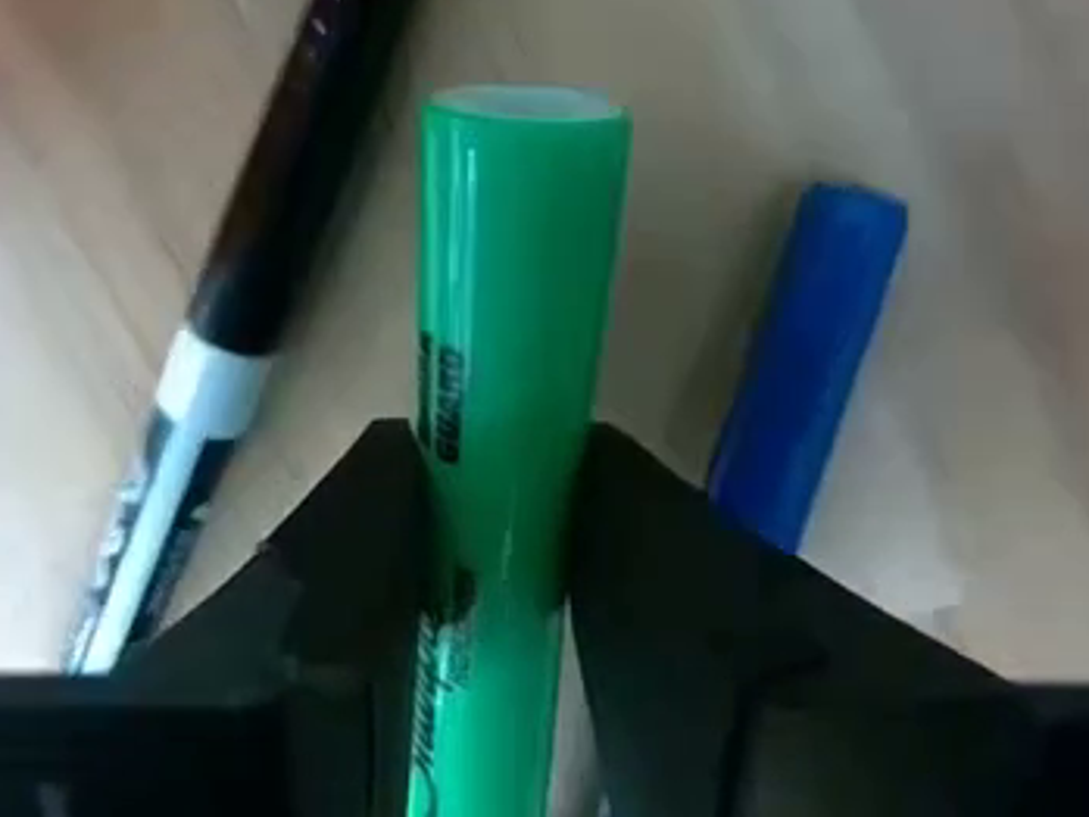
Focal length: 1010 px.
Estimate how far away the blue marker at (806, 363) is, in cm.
9.4
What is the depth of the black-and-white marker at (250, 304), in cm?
10.4
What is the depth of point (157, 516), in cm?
11.7
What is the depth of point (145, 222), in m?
0.12
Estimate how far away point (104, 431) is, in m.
0.12
